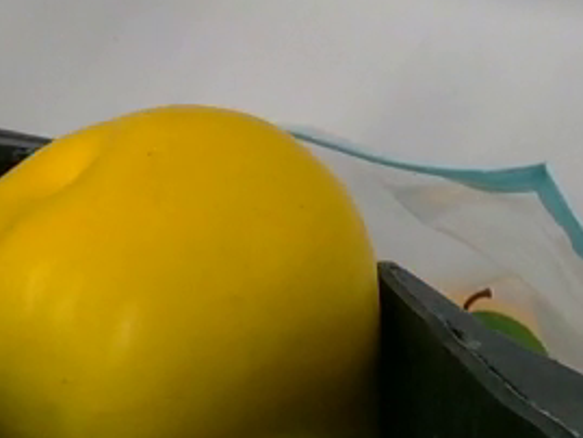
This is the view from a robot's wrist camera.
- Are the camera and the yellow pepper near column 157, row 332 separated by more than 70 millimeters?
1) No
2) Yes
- 2
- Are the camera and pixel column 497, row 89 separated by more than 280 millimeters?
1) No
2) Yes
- 2
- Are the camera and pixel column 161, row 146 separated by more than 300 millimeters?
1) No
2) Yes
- 1
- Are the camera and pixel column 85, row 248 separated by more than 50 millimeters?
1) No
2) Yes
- 2
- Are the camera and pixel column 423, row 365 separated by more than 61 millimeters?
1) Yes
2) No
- 1
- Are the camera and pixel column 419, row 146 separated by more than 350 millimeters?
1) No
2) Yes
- 2
